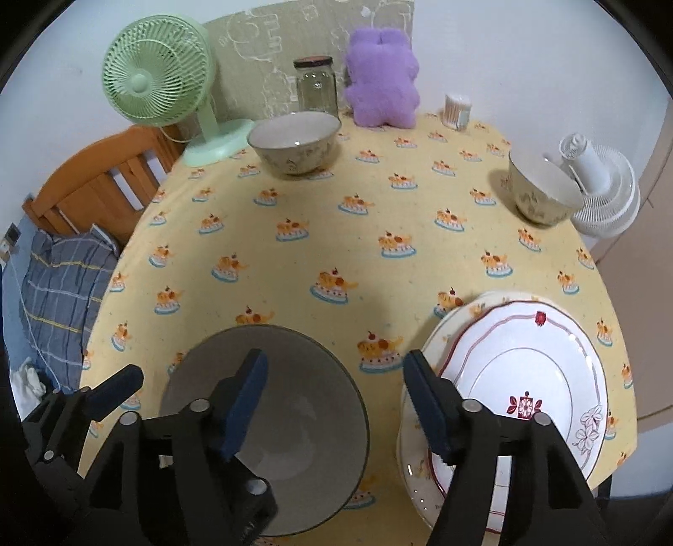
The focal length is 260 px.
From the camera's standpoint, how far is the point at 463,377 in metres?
0.151

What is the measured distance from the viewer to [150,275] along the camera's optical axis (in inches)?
10.61

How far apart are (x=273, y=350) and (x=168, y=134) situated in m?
0.626

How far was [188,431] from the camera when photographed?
2.36 inches

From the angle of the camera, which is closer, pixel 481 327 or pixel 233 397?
pixel 233 397

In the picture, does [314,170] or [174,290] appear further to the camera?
[314,170]

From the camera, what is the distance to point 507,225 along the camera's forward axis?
0.274 m

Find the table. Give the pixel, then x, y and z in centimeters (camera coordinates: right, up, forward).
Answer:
(337, 252), at (0.3, 3.6, 26.5)

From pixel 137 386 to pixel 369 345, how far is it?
0.185 metres

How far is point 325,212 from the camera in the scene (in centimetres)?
29.8

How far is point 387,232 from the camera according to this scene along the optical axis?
276 mm

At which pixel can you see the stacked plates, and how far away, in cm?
(526,378), 15.7 cm

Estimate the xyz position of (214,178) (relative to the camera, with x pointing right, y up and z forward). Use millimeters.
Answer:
(-197, 179, 364)

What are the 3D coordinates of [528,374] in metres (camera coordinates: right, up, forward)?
(0.157, -0.070, 0.158)

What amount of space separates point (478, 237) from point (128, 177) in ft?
2.813

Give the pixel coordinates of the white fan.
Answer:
(602,198)

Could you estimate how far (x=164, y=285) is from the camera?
26.0 cm

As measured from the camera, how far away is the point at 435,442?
70 mm

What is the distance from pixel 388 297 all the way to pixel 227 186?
28.9cm

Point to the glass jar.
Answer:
(316, 86)

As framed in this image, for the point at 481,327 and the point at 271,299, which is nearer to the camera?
the point at 481,327
